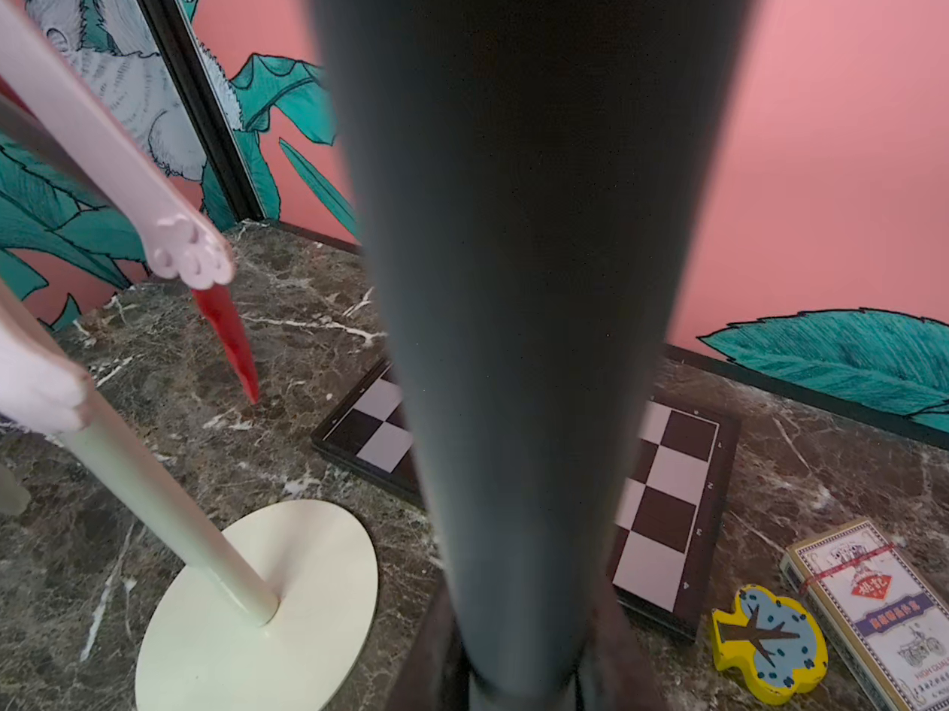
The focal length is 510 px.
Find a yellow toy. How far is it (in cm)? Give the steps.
Location: (769, 640)
Endpoints: (743, 678), (797, 603)
Size in the image = √((797 − 743)² + (678 − 603)²) = 92 px
Actual size ≈ 4.9 cm
Depth = focal length × actual size ÷ size in the image = 510 × 4.9 ÷ 92 = 27.2 cm
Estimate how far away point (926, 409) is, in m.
0.395
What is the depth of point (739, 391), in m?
0.410
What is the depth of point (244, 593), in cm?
28.5
